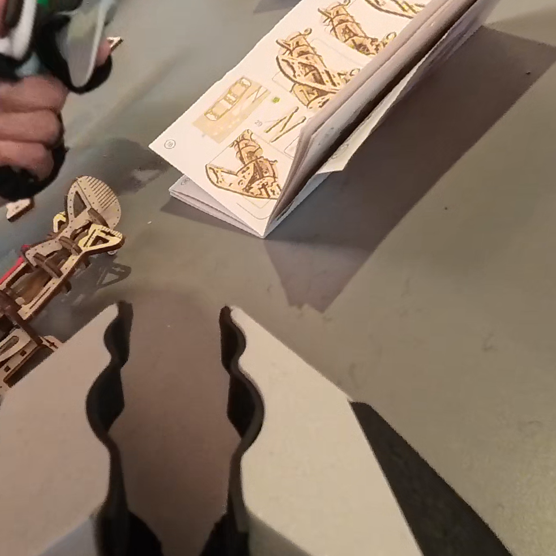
Operator: How far is the spot at pixel [495, 350] from where the picture was taken? Give it in centimeters. Leave out the unit.
Robot: 16.7
Operator: Does the spot at pixel [346, 527] appear deeper in the image than the spot at pixel [360, 174]? (Y/N)
Robot: N
Operator: How far is the spot at pixel [91, 448] from where the picture was taken? Give it in centimeters. Leave out the unit.
Robot: 7.3
Operator: For this image, is the camera closer to the spot at pixel [98, 447] or not, when compared with the spot at pixel [371, 162]? (Y/N)
Robot: Y
Operator: What distance separates the spot at pixel [378, 187] from the camera? Give it in centimeters. Leave out the unit.
Robot: 23.9
